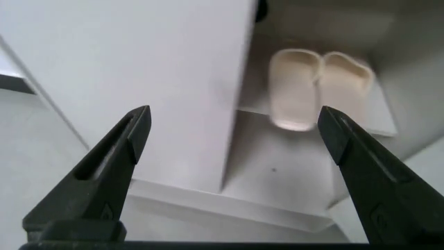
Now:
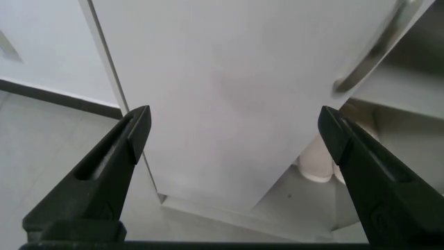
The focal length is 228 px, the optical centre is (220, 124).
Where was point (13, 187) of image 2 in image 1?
out of view
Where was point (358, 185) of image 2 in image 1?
on the gripper
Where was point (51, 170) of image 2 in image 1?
[13, 167]
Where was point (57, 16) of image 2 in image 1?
out of view
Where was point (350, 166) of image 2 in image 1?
on the gripper
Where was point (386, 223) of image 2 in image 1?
on the gripper
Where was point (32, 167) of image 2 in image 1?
out of view
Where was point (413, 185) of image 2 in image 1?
on the gripper
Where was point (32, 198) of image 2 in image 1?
out of view
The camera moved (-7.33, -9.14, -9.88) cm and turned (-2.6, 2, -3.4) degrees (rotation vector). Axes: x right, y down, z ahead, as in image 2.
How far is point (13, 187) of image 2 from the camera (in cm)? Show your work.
In image 1: out of view, so can't triangulate
Depth ≈ 69.0 cm
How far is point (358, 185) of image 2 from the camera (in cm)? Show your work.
In image 1: it moves with the camera, so can't triangulate
Depth ≈ 9.4 cm
